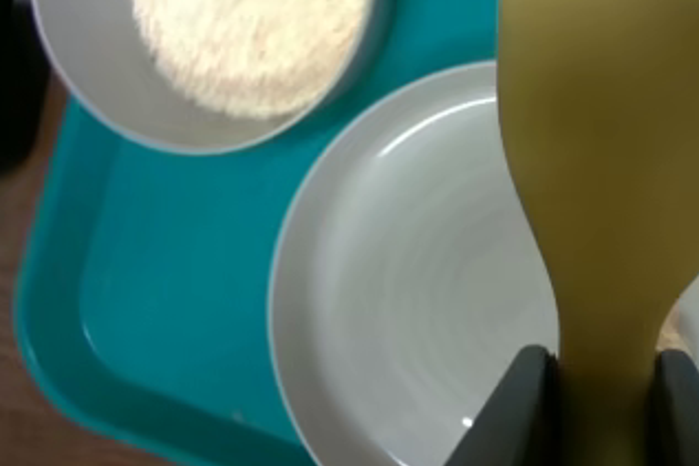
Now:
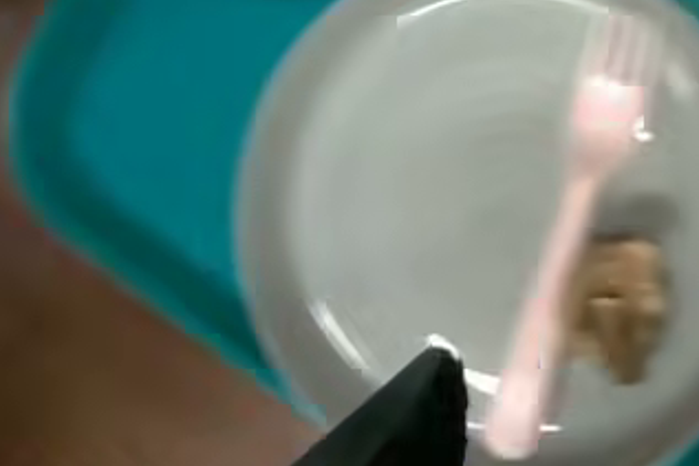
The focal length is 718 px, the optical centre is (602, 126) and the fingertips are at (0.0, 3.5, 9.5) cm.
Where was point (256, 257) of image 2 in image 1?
[301, 403]
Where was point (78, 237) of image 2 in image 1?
[119, 435]
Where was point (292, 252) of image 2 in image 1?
[334, 391]
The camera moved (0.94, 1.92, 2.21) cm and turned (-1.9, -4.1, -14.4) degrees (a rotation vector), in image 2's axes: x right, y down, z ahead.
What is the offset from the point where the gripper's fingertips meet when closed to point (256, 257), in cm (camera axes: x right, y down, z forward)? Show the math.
In image 1: (301, 403)
Lens distortion: small
Corrected for the turn = (301, 403) rotated by (1.9, 4.1, 14.4) degrees = (309, 295)
Parallax in x = 309 − 256 = 53 px
Pixels from centre = 309 − 602 = -293 px
Depth = (focal length × move right − pixels from centre × move ahead) / parallax = (718 × 0.94 − (-293) × 2.21) / 53 = (674.92 − (-647.53)) / 53 = 1322.45 / 53 = 25.0 cm
Right of the camera = (x − centre x) × depth / focal length = (256 − 602) × 25.0 / 718 = -12.0 cm
Down from the camera = (y − centre y) × depth / focal length = (257 − 126) × 25.0 / 718 = 4.6 cm
From the fingertips = (right, down, depth) − fingertips = (-12.0, 4.6, 25.0) − (0.0, 3.5, 9.5) = (-12.0, 1.1, 15.5) cm
Would closing now pinch that exact spot? no
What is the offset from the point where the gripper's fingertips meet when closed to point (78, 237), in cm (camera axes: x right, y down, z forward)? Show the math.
In image 1: (119, 435)
Lens distortion: small
Corrected for the turn = (119, 435) rotated by (1.9, 4.1, 14.4) degrees = (140, 278)
Parallax in x = 140 − 78 = 62 px
Pixels from centre = 140 − 602 = -462 px
Depth = (focal length × move right − pixels from centre × move ahead) / parallax = (718 × 0.94 − (-462) × 2.21) / 62 = (674.92 − (-1021.02)) / 62 = 1695.94 / 62 = 27.4 cm
Right of the camera ≈ -20.3 cm
Down from the camera ≈ 4.3 cm
From the fingertips = (right, down, depth) − fingertips = (-20.3, 4.3, 27.4) − (0.0, 3.5, 9.5) = (-20.3, 0.8, 17.9) cm
Would closing now pinch that exact spot? no
